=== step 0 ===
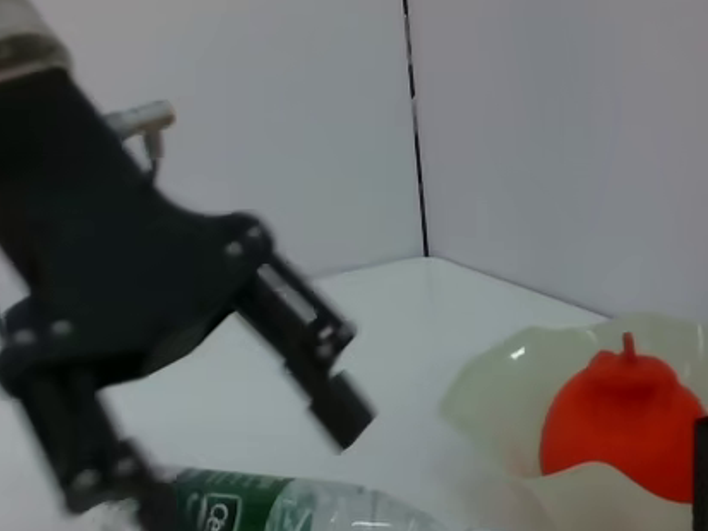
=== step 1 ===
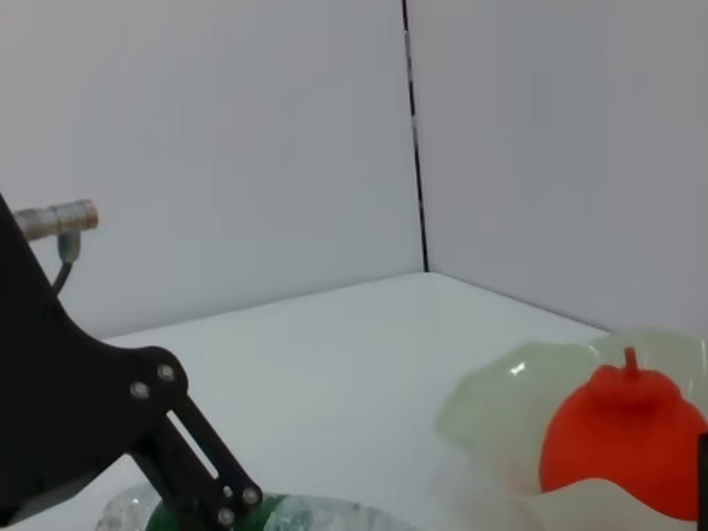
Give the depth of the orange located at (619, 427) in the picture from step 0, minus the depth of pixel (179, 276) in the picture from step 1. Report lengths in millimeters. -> -446 millimetres.
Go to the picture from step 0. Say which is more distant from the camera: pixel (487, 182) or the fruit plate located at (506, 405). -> Pixel (487, 182).
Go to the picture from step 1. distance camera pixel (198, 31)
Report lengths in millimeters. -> 889 millimetres.
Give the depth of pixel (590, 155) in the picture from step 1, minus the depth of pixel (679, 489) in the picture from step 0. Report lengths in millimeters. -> 286 millimetres.
